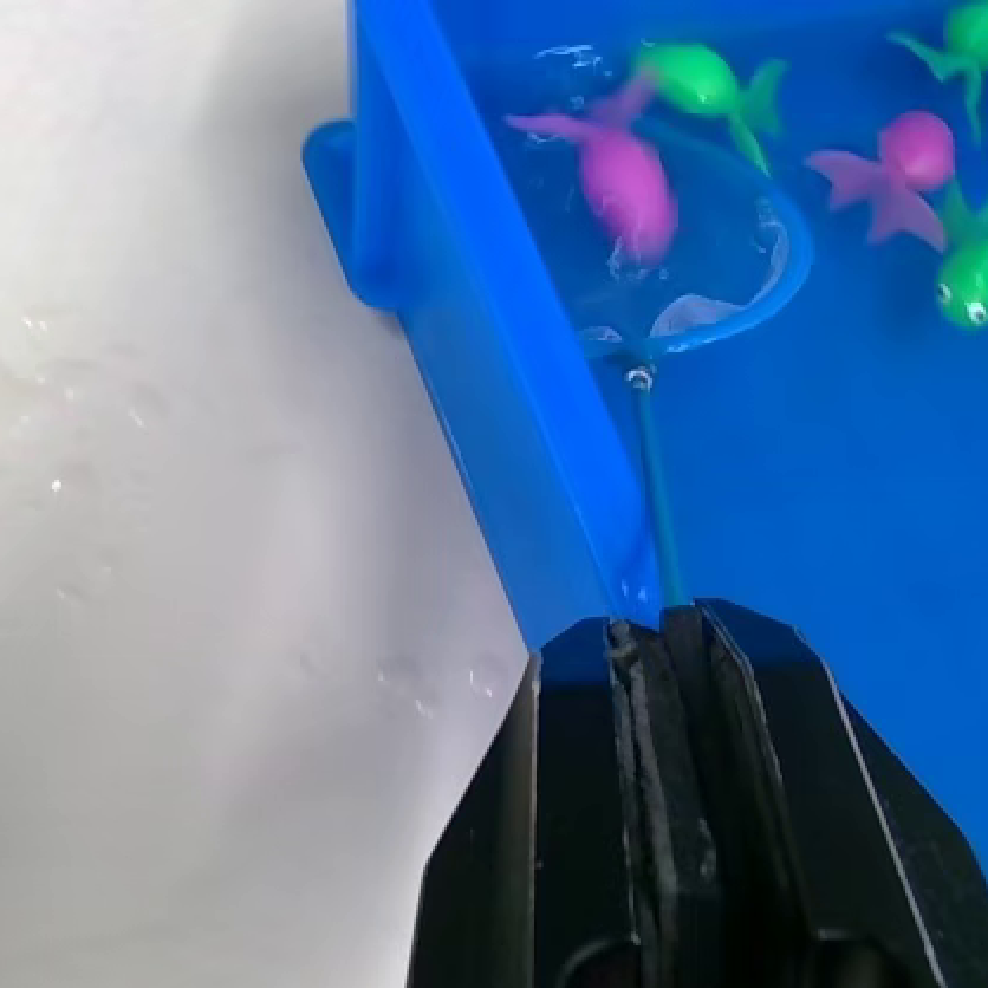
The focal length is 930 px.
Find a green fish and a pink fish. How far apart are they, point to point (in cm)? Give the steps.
Green fish: pixel (693, 81), depth: about 19.7 cm
Pink fish: pixel (915, 147), depth: about 21.6 cm
Gap across the image: about 5.4 cm
Depth gap = 21.6 - 19.7 = 1.9 cm
Total distance = sqrt(gap across the image^2 + depth gap^2) = sqrt(5.4^2 + 1.9^2) = 5.7 cm
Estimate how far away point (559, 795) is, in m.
0.063
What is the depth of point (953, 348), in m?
0.212
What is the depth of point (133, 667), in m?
0.165
